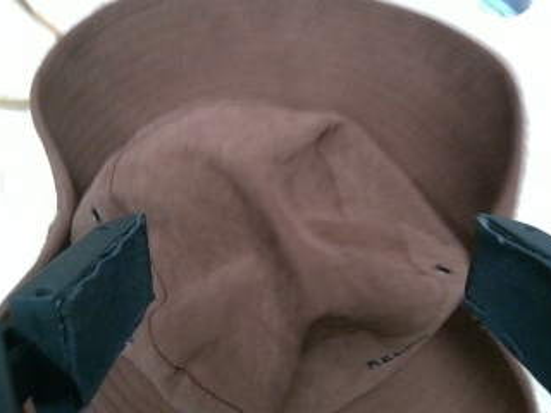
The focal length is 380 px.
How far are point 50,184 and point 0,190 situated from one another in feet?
0.115

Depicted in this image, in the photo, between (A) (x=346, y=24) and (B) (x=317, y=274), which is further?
(A) (x=346, y=24)

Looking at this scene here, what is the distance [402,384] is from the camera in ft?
0.683

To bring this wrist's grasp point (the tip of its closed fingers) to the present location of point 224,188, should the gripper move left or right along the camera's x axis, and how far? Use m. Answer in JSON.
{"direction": "left", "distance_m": 0.029}

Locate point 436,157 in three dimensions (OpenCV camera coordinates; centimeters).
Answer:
(10.3, -3.1, 23.9)

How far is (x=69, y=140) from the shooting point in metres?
0.212

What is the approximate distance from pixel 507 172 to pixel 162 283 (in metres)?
0.178

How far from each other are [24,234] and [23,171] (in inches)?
1.84

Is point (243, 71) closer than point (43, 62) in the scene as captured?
No

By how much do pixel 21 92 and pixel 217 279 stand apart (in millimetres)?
243

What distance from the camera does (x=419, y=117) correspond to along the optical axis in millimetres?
244

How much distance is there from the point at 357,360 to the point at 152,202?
0.393 ft

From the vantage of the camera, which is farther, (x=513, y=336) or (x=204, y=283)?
(x=204, y=283)

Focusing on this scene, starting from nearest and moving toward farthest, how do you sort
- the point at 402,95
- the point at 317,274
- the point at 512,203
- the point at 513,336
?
the point at 513,336
the point at 317,274
the point at 512,203
the point at 402,95

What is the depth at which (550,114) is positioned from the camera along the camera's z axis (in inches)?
11.38

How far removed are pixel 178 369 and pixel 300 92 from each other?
0.653 feet

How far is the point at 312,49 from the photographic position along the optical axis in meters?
0.257

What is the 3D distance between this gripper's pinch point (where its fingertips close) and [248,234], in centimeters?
4.3

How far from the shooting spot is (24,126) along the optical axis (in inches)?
10.82

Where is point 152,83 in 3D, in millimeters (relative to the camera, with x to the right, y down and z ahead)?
(-80, -80, 243)

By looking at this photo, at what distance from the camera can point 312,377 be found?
179 mm

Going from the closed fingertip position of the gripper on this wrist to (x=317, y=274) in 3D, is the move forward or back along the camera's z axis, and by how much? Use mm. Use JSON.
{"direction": "forward", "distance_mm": 32}

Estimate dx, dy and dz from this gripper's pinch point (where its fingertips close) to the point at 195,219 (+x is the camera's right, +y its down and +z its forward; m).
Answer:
(-0.041, -0.001, 0.039)

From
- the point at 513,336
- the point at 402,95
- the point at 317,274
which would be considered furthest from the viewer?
the point at 402,95

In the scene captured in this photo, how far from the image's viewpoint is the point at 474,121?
220 millimetres

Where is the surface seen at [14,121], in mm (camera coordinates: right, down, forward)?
(-193, -63, 276)

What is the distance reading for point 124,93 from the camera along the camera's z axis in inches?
9.24
